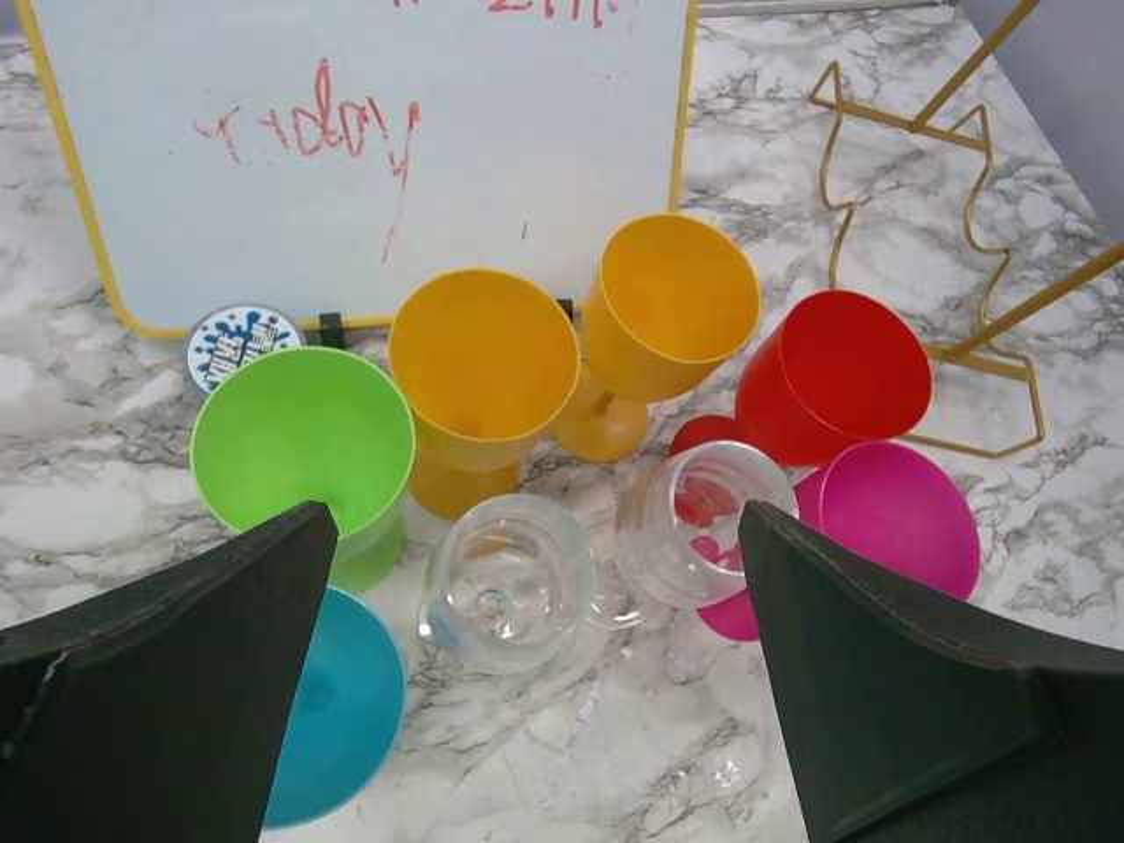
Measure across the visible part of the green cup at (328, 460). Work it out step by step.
Real size ≈ 8.5 cm
Opposite edges: (210, 396), (403, 501)
Size in the image = √((403 - 210)² + (501 - 396)²) = 220 px
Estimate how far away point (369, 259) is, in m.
0.42
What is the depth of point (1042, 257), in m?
0.65
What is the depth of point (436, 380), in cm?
35.8
